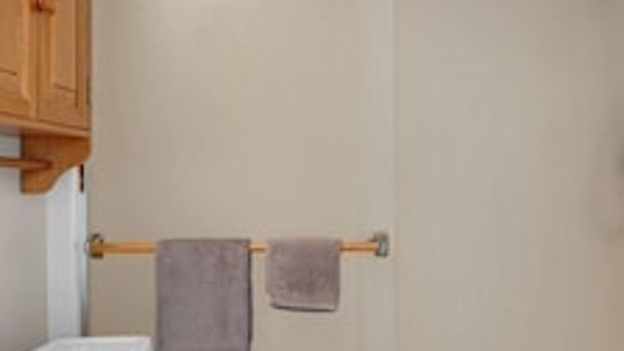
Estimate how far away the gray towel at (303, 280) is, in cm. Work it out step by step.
Endpoints: (264, 275), (341, 275)
Physical size: about 18.9 cm
Size in pixels = 341 - 264 = 77 px
Focal length: about 800 px
Depth = focal length * physical size / size in pixels = 800 * 18.9 / 77 = 196.4 cm
